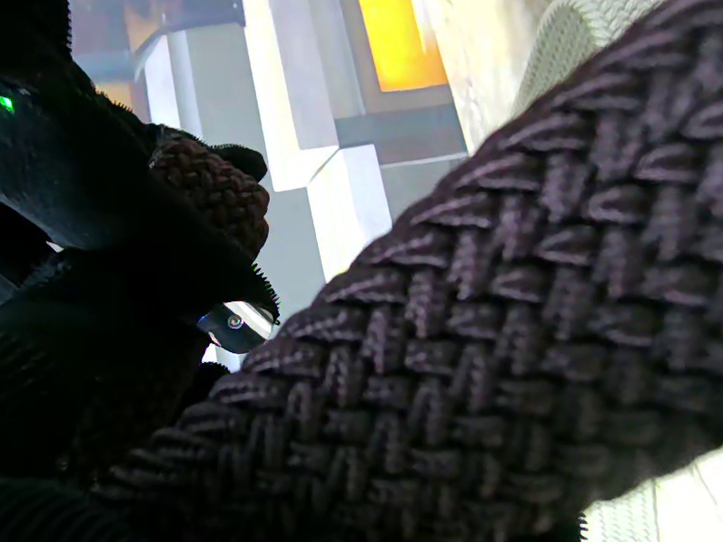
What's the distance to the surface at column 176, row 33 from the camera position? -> It's roughly 46.7 cm from the lens.
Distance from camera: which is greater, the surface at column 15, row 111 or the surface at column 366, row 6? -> The surface at column 366, row 6 is further away.
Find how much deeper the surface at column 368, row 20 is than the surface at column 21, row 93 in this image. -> by 43.7 cm
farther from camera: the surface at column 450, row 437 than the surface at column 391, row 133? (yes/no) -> No
